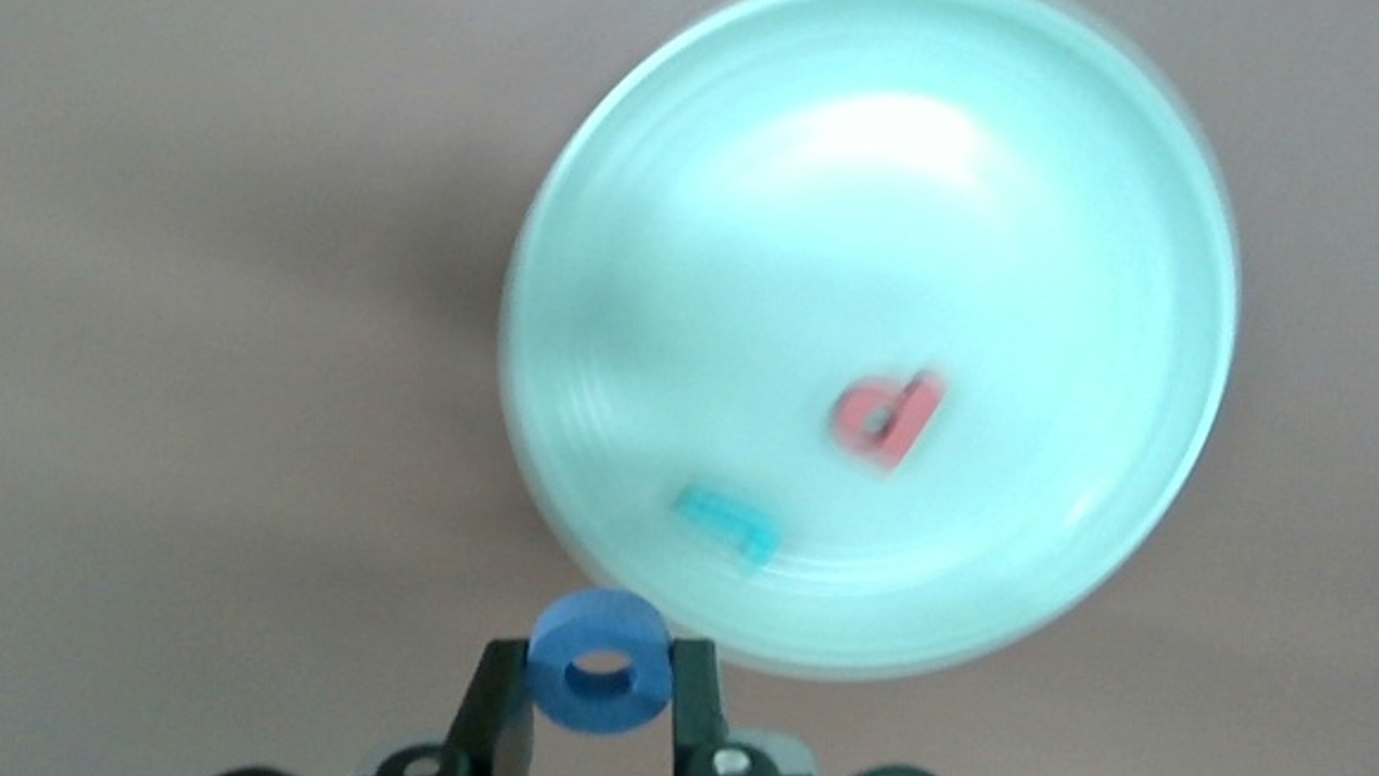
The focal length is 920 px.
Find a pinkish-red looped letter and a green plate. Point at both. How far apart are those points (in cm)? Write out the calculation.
Pinkish-red looped letter: pixel (888, 418), depth ≈ 27.3 cm
Green plate: pixel (839, 169), depth ≈ 25.4 cm
Offset across the image ≈ 7.3 cm
Depth offset = 27.3 - 25.4 = 1.9 cm
Straight-line distance = √(offset across the image² + depth offset²) = √(7.3² + 1.9²) = 7.5 cm
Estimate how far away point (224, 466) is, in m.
0.287
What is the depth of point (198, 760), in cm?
32.1
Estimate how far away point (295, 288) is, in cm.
27.0
